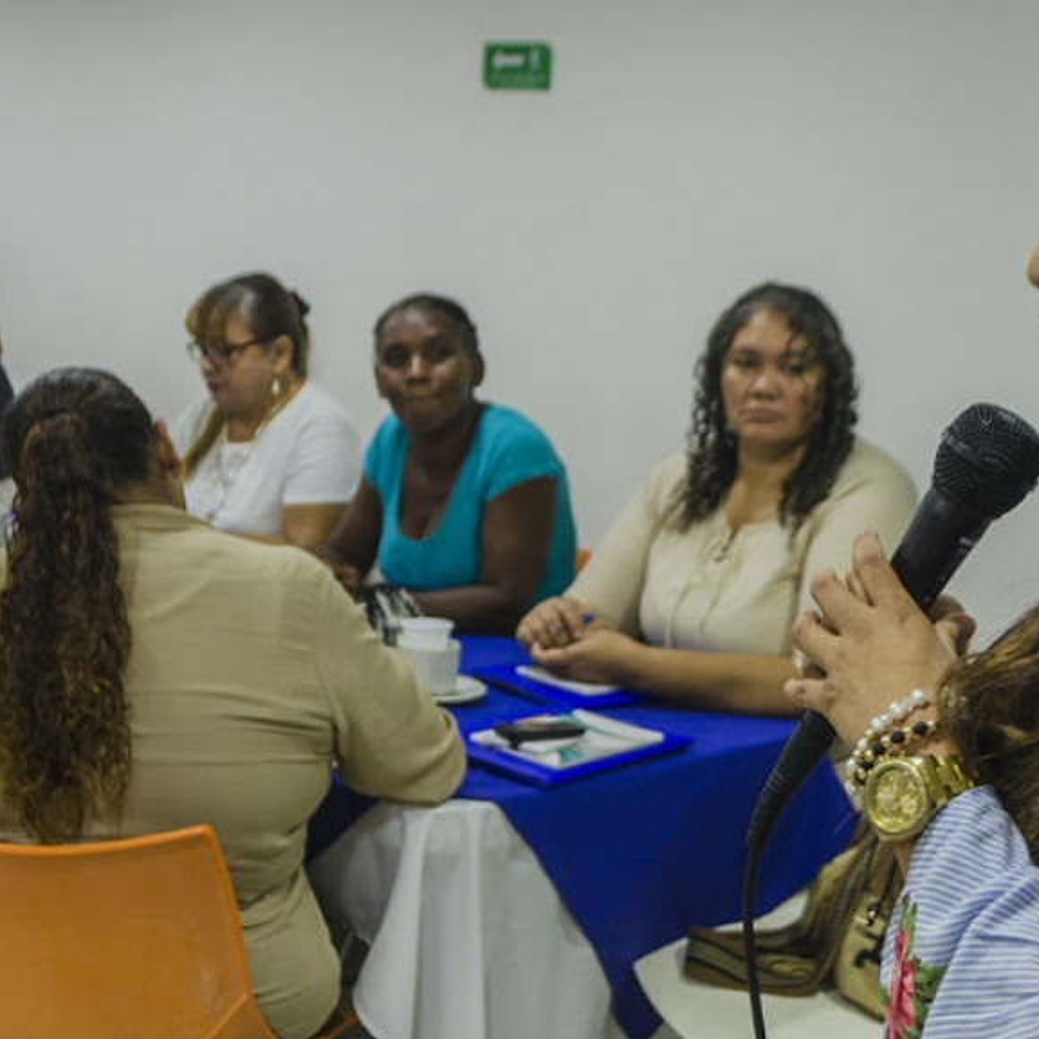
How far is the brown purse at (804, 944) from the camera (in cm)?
205.3
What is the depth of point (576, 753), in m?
2.082
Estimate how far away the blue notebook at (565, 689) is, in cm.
243.8
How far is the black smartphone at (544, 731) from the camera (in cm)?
212.7
